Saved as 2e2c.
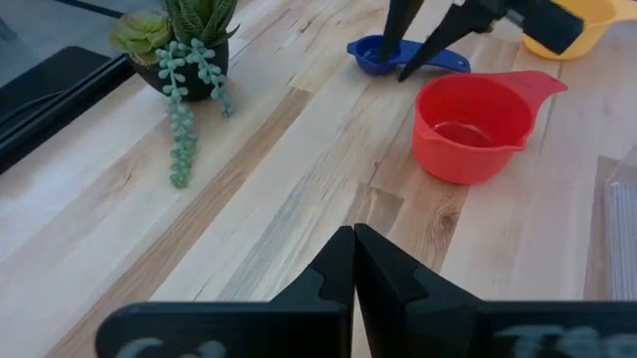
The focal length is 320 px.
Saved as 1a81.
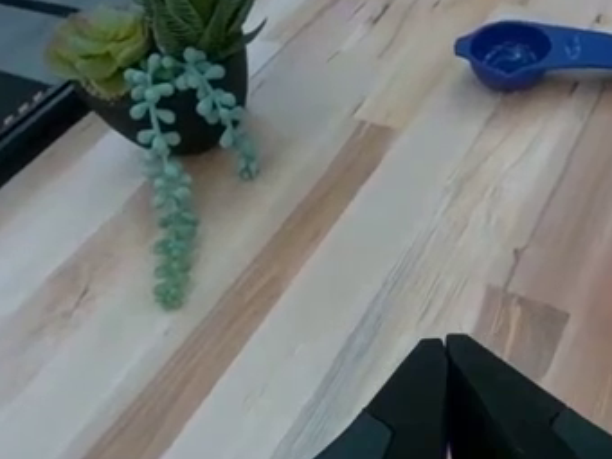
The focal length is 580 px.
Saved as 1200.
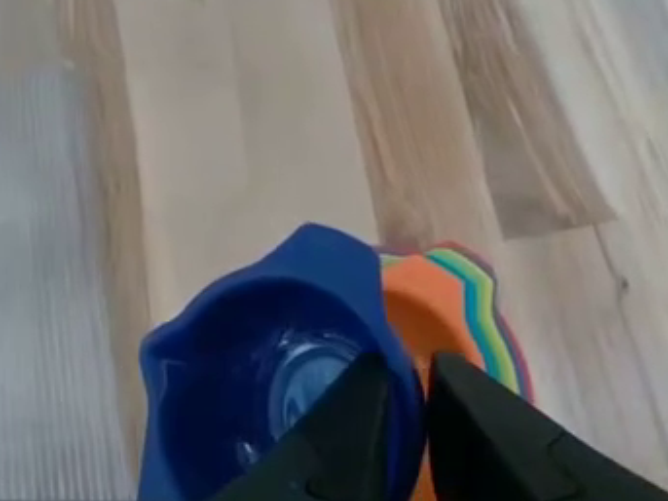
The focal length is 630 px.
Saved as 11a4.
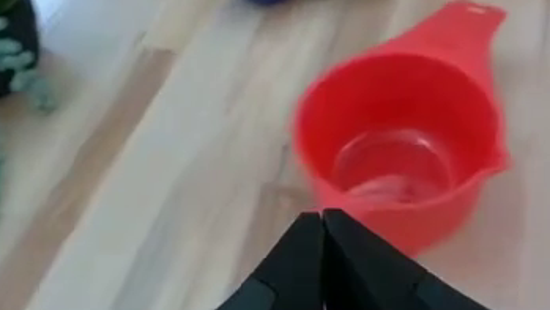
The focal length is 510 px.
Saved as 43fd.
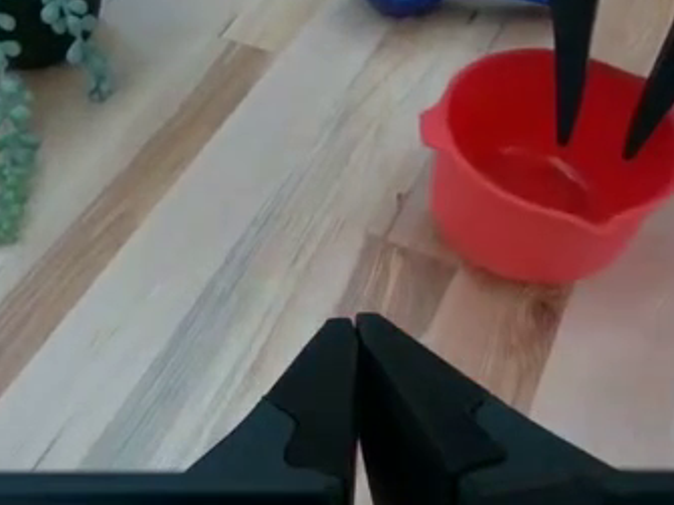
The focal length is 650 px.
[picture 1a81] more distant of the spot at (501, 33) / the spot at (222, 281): spot at (501, 33)
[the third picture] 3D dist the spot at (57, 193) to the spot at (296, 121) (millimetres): 101
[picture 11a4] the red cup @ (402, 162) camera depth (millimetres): 246
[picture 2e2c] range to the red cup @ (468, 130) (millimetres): 296
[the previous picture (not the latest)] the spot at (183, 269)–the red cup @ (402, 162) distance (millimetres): 119
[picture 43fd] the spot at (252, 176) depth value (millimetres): 300
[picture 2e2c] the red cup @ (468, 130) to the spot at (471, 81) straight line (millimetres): 46
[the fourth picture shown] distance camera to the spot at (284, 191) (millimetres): 268
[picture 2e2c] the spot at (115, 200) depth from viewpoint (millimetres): 287
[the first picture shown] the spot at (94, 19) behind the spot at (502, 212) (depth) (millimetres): 2084
